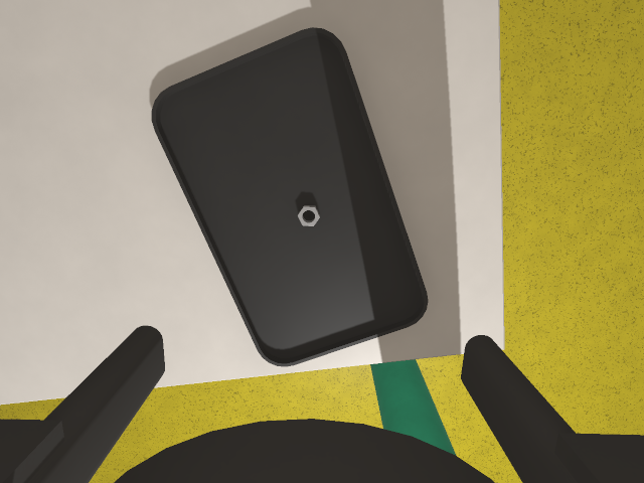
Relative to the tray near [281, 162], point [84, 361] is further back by 6.0 cm.
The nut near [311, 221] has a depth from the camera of 37.5 cm.
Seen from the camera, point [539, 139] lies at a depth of 109.3 cm.
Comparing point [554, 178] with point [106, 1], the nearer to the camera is point [106, 1].
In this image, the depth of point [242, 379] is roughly 129.8 cm.
